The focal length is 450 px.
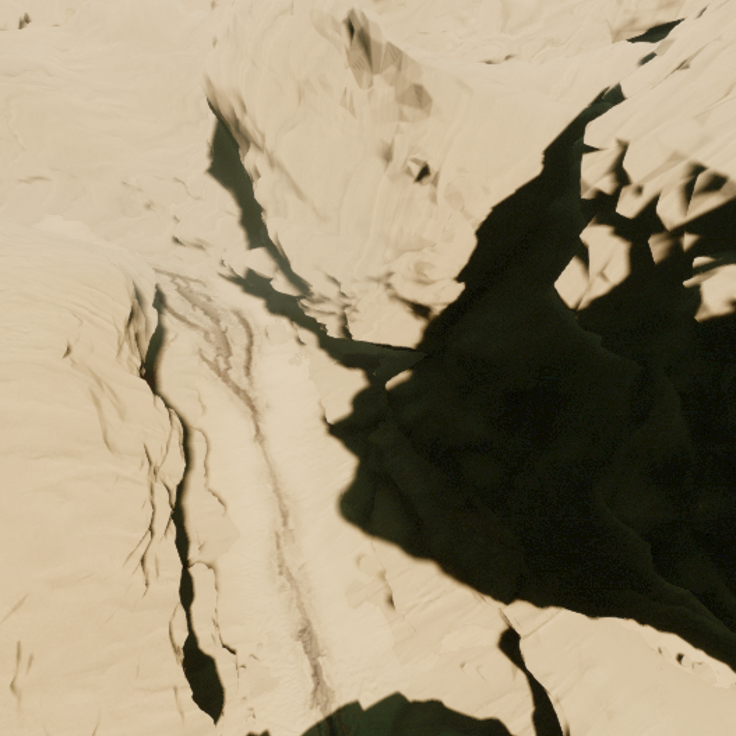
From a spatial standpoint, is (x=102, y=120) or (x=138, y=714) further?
(x=102, y=120)

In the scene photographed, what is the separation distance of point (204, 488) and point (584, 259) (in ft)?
65.2

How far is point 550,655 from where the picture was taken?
60.2ft

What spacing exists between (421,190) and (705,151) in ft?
37.6

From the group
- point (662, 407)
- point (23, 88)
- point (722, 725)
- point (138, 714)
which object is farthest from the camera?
point (23, 88)

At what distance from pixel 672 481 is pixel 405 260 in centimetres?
1554

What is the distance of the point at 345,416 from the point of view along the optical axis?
89.3 feet

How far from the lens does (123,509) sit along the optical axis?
14.2 metres

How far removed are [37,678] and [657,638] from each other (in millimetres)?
22882

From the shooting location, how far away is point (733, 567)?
20.8 ft

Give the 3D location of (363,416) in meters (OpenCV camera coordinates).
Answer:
(-0.17, 3.03, 27.31)

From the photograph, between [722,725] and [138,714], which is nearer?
[138,714]

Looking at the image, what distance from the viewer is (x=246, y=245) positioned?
3162 centimetres

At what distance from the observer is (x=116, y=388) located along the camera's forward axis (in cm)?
1742

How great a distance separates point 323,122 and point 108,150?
2092 centimetres

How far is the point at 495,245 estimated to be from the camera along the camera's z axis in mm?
19309

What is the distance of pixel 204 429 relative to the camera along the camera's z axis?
25664 mm

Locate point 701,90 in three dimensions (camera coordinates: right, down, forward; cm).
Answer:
(961, -796, 1249)

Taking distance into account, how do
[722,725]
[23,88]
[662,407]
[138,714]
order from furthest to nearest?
[23,88] > [722,725] > [138,714] > [662,407]

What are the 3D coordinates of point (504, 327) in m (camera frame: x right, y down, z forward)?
(5.44, -1.57, 17.35)

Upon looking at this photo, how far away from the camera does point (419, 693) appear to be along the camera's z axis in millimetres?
19459

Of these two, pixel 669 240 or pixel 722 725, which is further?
pixel 722 725

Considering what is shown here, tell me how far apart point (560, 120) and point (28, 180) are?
36.3 metres
